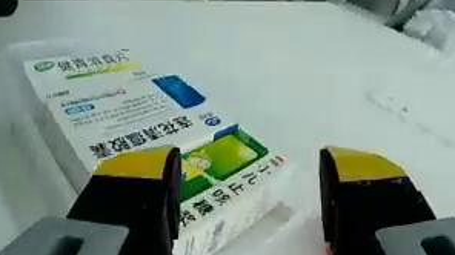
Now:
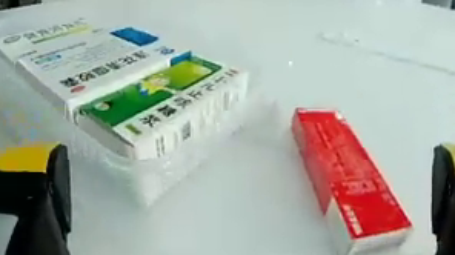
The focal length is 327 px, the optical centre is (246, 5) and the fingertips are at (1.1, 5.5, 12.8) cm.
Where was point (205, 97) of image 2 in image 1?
[245, 193]
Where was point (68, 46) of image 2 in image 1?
[105, 93]
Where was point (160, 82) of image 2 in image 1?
[201, 163]
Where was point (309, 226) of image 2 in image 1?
out of view
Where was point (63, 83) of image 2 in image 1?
[93, 150]
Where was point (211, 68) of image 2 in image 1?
[257, 151]
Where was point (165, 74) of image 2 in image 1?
[206, 152]
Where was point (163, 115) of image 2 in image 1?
[199, 213]
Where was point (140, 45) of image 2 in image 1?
[184, 107]
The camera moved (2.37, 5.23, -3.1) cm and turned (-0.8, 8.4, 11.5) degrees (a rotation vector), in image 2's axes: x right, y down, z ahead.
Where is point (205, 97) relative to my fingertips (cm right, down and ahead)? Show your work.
In image 1: (245, 193)
Lens distortion: too large to triangulate
Estimated depth ≈ 20.8 cm
Right of the camera ≈ -2.7 cm
Down from the camera ≈ 6.1 cm
Offset = (right, down, depth) - fingertips = (-2.7, 6.1, 20.8) - (1.1, 5.5, 12.8) = (-3.8, 0.6, 8.0) cm
Would the fingertips close on that exact spot? no
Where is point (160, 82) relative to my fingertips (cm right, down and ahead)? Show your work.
In image 1: (201, 163)
Lens distortion: too large to triangulate
Estimated depth ≈ 21.8 cm
Right of the camera ≈ -6.0 cm
Down from the camera ≈ 5.3 cm
Offset = (right, down, depth) - fingertips = (-6.0, 5.3, 21.8) - (1.1, 5.5, 12.8) = (-7.1, -0.2, 9.0) cm
Would the fingertips close on that exact spot? no
